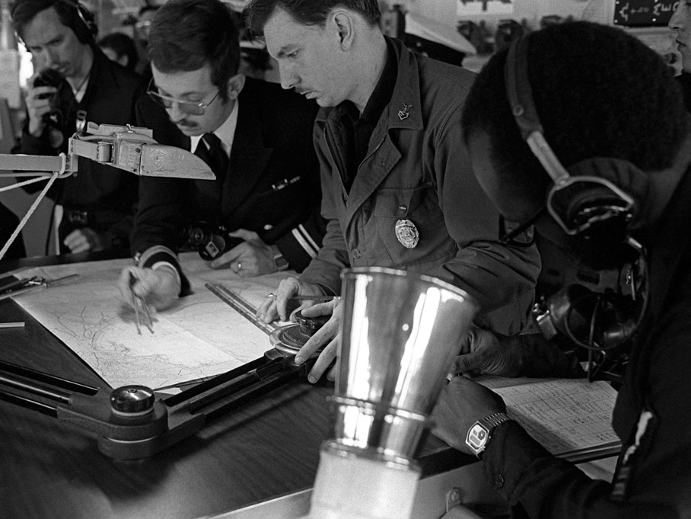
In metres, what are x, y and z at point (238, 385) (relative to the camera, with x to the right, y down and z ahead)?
(-0.20, 0.24, 1.41)

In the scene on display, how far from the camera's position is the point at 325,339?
5.04ft

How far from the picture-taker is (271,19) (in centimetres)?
178

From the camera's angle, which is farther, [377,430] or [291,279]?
[291,279]

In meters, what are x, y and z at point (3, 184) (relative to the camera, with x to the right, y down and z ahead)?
(-1.85, -0.40, 4.03)

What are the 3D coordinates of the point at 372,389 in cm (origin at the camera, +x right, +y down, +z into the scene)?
(3, 13, 77)

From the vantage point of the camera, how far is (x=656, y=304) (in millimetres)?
962

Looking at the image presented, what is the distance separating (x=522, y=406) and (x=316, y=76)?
90cm

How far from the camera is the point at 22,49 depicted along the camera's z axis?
589 cm

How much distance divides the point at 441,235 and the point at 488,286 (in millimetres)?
327

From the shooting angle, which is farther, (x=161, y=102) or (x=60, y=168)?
(x=161, y=102)

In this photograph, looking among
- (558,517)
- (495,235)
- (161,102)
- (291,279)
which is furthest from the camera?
(161,102)

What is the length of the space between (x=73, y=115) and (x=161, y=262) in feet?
3.82

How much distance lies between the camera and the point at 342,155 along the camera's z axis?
196 centimetres

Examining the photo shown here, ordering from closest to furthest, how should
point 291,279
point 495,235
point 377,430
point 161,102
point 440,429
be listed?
point 377,430 → point 440,429 → point 495,235 → point 291,279 → point 161,102

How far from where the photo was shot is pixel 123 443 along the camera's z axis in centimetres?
118

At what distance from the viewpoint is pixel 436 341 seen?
0.78 m

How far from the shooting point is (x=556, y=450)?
4.14ft

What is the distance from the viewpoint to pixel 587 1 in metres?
3.33

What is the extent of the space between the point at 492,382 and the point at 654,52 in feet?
2.70

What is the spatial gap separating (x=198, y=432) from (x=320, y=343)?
1.10ft

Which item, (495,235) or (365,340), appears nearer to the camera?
(365,340)

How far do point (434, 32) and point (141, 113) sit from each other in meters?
1.47
